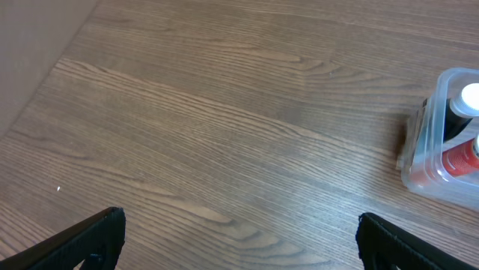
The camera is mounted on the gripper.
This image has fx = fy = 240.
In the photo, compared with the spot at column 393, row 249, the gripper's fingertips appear higher.
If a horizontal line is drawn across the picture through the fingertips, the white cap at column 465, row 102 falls above it.
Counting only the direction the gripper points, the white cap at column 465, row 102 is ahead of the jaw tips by 15.3 cm.
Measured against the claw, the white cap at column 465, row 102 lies right.
